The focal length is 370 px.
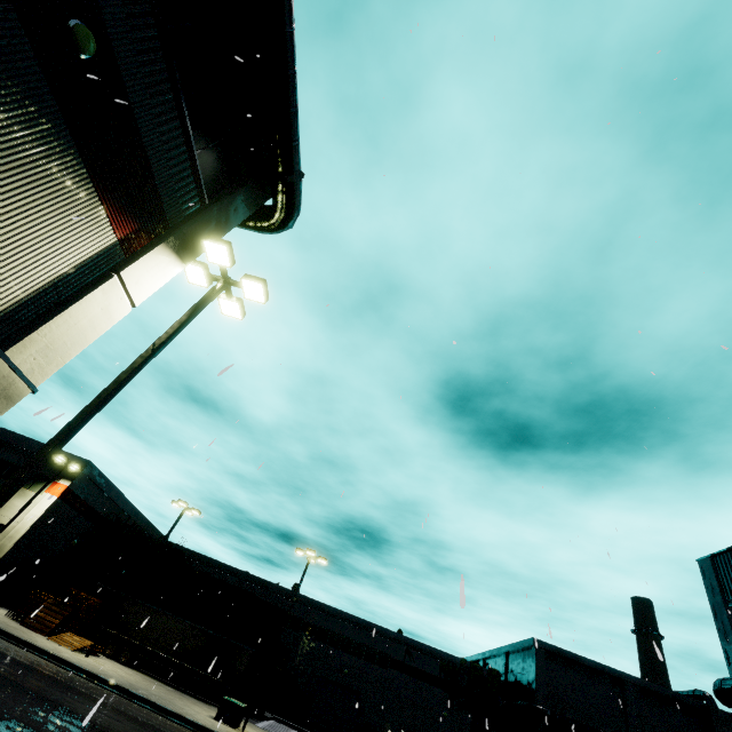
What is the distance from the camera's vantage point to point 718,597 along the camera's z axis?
19484 millimetres

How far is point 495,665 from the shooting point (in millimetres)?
55000

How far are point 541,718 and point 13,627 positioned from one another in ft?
163

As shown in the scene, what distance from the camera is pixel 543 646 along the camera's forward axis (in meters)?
44.1

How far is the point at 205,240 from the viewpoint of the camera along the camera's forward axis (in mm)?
9219

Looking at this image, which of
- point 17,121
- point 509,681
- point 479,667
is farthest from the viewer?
point 509,681

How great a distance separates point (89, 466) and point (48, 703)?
24.5 metres

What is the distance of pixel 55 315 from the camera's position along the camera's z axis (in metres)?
6.60

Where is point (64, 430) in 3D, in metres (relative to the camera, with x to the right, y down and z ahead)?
(-5.46, 1.17, 6.64)

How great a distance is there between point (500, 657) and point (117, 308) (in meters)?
68.9

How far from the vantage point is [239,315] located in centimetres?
1081

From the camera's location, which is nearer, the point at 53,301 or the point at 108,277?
the point at 53,301

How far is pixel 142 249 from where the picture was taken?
814cm

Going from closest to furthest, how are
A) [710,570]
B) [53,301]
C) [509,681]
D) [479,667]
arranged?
[53,301] < [710,570] < [479,667] < [509,681]

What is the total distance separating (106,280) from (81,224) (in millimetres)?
1082

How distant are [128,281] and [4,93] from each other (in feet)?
11.1

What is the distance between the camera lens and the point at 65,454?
3266cm

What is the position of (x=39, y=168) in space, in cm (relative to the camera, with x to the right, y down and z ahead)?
(-525, -317, 588)

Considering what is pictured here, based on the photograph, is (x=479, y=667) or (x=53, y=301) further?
(x=479, y=667)

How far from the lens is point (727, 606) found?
19.0 m

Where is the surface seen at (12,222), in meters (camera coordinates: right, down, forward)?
(-5.54, -2.25, 5.73)

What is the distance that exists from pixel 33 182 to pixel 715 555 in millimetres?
31848
